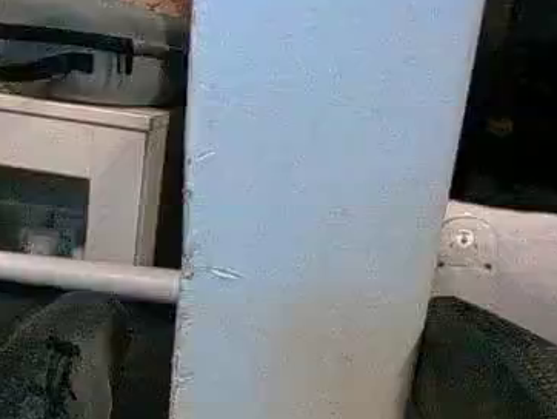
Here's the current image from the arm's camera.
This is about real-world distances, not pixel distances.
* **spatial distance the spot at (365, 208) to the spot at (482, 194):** 0.815 m.
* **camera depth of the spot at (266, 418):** 0.100 m.
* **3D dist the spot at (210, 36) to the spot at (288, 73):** 0.012 m.
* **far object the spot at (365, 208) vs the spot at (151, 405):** The spot at (151, 405).
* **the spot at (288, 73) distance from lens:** 0.089 m.
